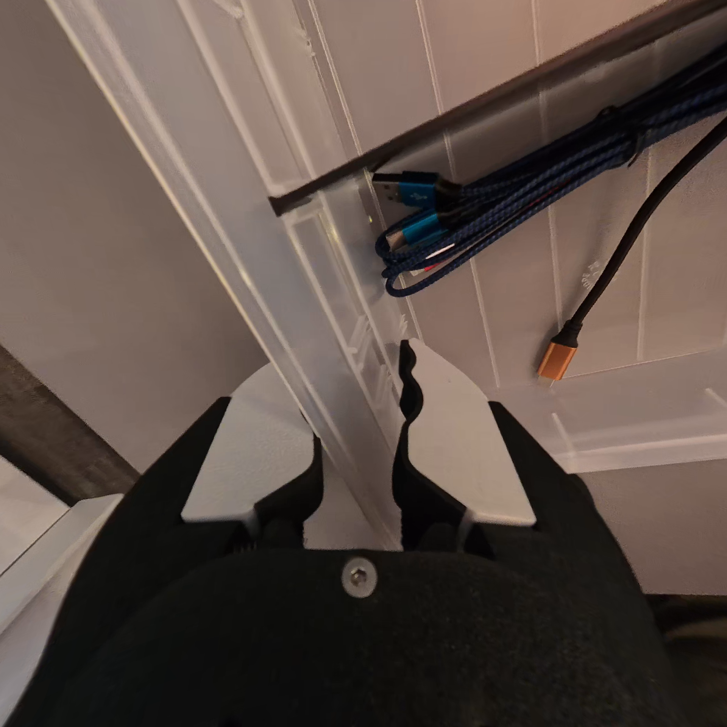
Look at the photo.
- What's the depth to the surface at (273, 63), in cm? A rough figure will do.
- 9cm
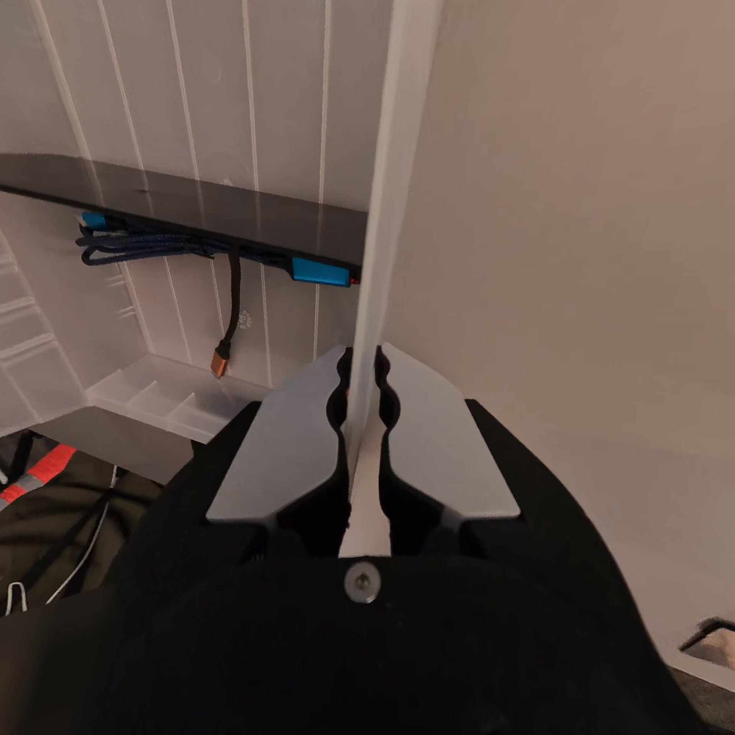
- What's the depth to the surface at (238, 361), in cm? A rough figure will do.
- 22cm
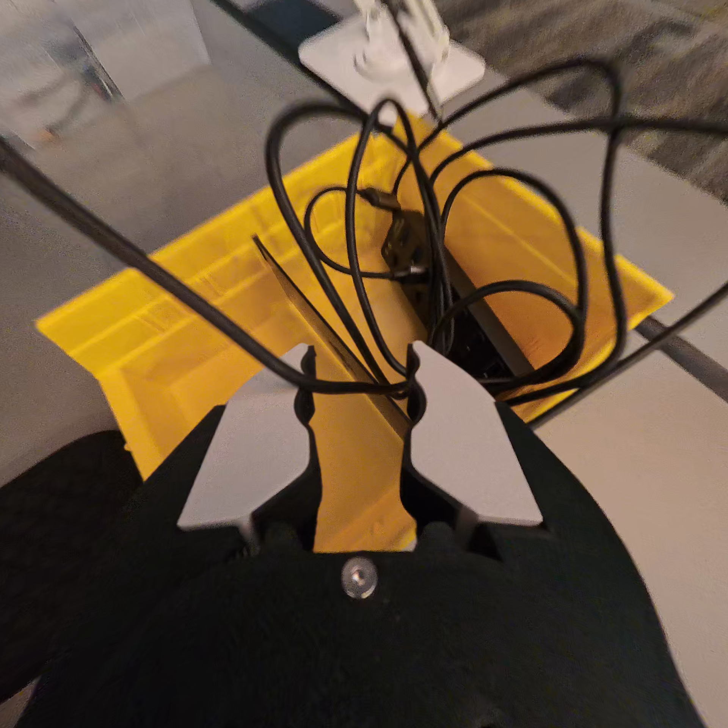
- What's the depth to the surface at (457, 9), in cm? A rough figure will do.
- 180cm
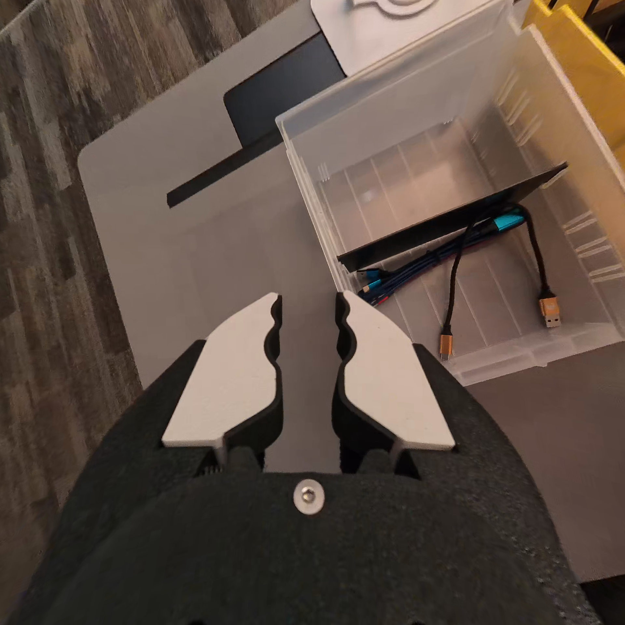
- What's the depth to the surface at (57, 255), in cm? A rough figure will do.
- 143cm
